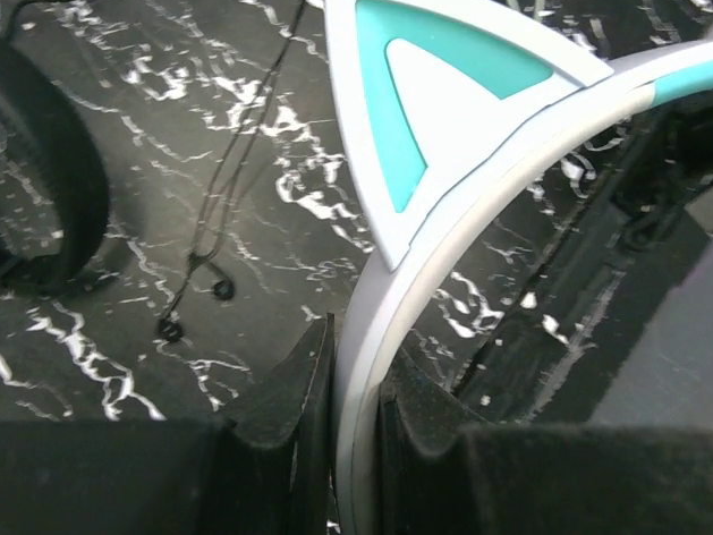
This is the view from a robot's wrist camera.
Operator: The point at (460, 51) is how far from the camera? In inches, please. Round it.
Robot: 3 in
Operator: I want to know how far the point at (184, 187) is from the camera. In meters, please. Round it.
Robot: 0.36 m
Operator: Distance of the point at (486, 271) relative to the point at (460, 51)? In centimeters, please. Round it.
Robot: 35 cm
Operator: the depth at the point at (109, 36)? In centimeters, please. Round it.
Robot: 35 cm
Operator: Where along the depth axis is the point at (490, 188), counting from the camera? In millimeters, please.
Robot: 87 mm
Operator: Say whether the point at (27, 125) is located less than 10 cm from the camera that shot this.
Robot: no
